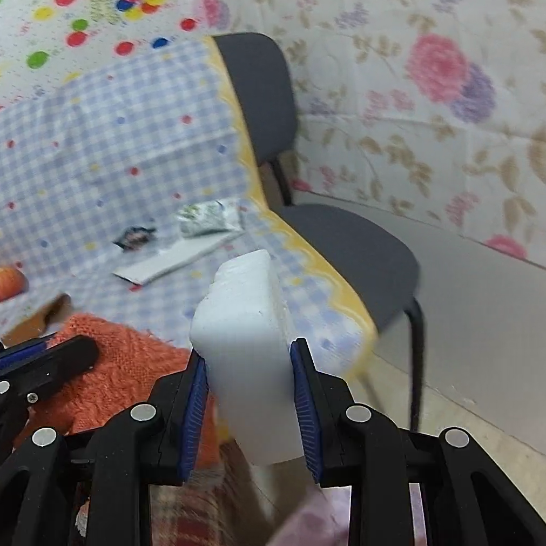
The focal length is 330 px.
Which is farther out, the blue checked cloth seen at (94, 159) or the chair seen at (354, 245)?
the blue checked cloth
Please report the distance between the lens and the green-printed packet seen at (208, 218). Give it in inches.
21.1 in
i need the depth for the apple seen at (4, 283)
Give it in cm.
49.5 cm
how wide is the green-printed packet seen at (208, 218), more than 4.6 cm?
yes
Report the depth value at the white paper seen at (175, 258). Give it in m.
0.487 m
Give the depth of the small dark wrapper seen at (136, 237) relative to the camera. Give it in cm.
55.0 cm
